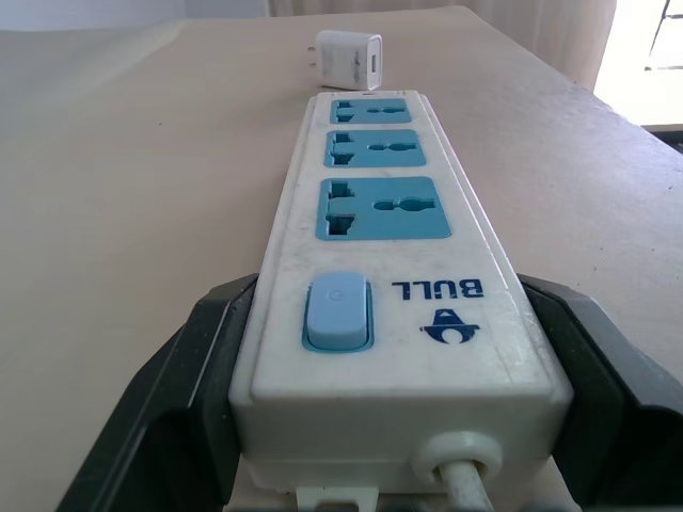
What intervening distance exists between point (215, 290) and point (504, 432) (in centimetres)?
6.1

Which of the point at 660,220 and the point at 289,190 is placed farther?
the point at 660,220

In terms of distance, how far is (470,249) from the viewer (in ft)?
0.306

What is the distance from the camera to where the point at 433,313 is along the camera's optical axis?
0.078 m

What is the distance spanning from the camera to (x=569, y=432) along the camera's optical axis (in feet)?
0.221

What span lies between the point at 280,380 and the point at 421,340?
0.025 meters

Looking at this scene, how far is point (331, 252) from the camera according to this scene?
94 mm

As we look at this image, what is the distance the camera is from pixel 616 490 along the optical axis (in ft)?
0.203

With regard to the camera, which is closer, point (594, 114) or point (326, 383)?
point (326, 383)

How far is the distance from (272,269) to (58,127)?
0.890ft

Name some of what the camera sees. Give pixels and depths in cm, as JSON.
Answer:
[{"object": "strip", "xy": [390, 277], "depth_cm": 8.6}]

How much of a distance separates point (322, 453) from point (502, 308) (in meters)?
0.042

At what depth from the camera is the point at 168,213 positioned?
0.179m

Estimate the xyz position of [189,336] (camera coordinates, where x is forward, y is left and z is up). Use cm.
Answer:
(7.2, 2.6, -1.3)

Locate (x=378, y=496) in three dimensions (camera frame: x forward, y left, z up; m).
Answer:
(0.080, -0.007, -0.046)

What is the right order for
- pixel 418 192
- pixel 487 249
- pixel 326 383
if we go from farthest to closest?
pixel 418 192, pixel 487 249, pixel 326 383

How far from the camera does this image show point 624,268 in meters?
0.139

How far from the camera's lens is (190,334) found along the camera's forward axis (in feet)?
0.237
